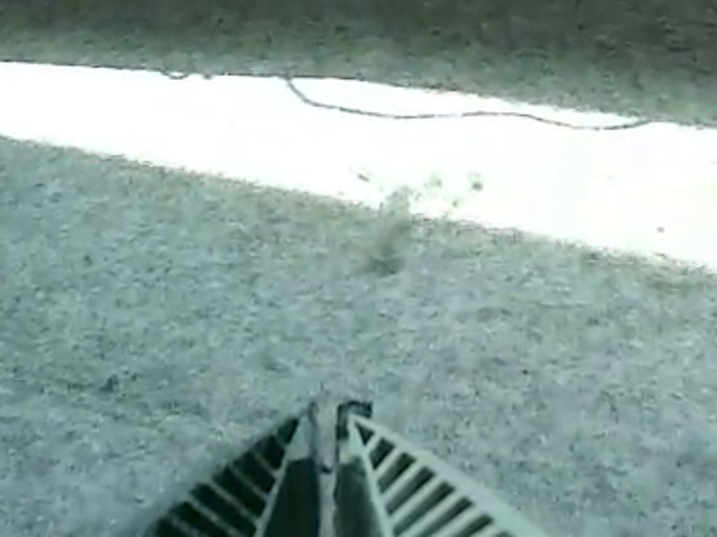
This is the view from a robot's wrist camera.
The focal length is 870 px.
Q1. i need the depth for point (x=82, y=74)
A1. 37.0 centimeters

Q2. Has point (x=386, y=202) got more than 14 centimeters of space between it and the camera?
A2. yes

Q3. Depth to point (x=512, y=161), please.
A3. 32.6 centimeters

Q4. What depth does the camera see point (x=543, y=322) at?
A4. 27.0 centimeters

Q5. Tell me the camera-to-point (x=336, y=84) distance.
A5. 36.2 centimeters

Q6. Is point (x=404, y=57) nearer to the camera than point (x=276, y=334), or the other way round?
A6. point (x=276, y=334)

